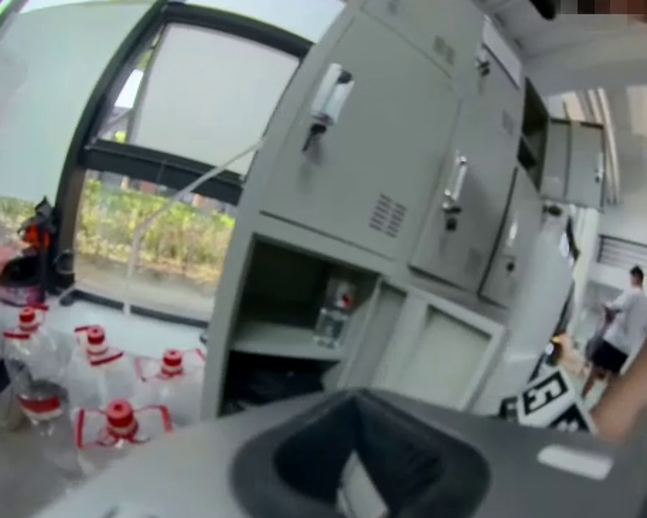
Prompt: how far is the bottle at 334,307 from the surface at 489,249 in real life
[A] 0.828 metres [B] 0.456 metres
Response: B

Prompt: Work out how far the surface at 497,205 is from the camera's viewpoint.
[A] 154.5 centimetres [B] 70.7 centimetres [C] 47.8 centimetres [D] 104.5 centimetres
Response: C

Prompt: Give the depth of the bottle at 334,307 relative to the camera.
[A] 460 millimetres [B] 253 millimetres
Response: A

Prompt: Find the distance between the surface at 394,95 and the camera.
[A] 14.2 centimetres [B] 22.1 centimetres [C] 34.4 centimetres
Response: C

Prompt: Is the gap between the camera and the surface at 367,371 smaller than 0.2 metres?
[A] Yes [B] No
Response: B

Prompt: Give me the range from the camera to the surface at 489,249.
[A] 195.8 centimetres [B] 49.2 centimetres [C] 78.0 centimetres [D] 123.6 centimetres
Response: B

